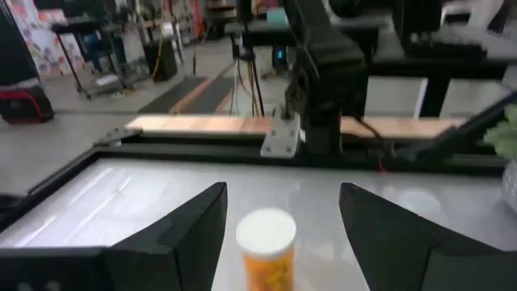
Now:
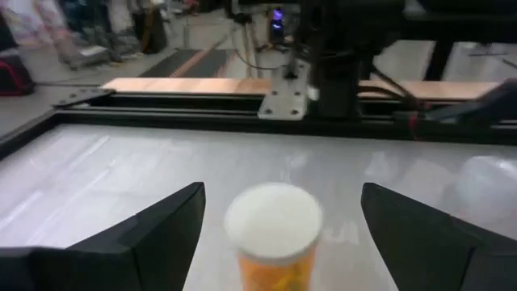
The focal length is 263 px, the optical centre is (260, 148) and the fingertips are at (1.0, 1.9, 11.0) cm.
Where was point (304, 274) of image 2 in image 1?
[289, 271]
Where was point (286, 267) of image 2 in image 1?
[276, 264]
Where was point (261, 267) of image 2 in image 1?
[259, 265]
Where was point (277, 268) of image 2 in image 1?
[270, 265]
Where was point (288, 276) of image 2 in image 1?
[279, 272]
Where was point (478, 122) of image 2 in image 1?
[431, 159]
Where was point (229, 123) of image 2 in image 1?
[236, 158]
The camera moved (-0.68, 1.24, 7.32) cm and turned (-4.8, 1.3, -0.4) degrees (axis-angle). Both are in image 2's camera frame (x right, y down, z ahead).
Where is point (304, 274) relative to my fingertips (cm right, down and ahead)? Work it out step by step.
Match in image 1: (289, 271)
Lens distortion: small
Without the rotation = (289, 271) rotated by (4.8, -1.3, 0.4) degrees = (281, 245)
Shift in y = 245 - 274 = -29 px
Pixels from centre = 245 - 148 = 97 px
Depth = (focal length · move down - pixels from centre · move ahead) / shift = (263 · 1.24 - 97 · 7.32) / (-29) = (326.12 - 710.04) / (-29) = -383.92 / (-29) = 13.2 cm
Right of the camera = (x - centre x) · depth / focal length = (304 - 260) · 13.2 / 263 = 2.2 cm
Down from the camera = (y - centre y) · depth / focal length = (274 - 148) · 13.2 / 263 = 6.3 cm
Offset = (right, down, depth) - fingertips = (2.2, 6.3, 13.2) - (1.0, 1.9, 11.0) = (1.2, 4.4, 2.2) cm
Is that point where the fingertips would close? no
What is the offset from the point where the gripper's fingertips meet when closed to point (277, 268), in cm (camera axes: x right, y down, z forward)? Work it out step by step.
Match in image 1: (270, 265)
Lens distortion: small
Without the rotation = (270, 265) rotated by (4.8, -1.3, 0.4) degrees = (263, 239)
Shift in y = 239 - 268 = -29 px
Pixels from centre = 239 - 148 = 91 px
Depth = (focal length · move down - pixels from centre · move ahead) / shift = (263 · 1.24 - 91 · 7.32) / (-29) = (326.12 - 666.12) / (-29) = -340 / (-29) = 11.7 cm
Right of the camera = (x - centre x) · depth / focal length = (277 - 260) · 11.7 / 263 = 0.8 cm
Down from the camera = (y - centre y) · depth / focal length = (268 - 148) · 11.7 / 263 = 5.3 cm
Offset = (right, down, depth) - fingertips = (0.8, 5.3, 11.7) - (1.0, 1.9, 11.0) = (-0.2, 3.4, 0.7) cm
Is that point where the fingertips would close? no
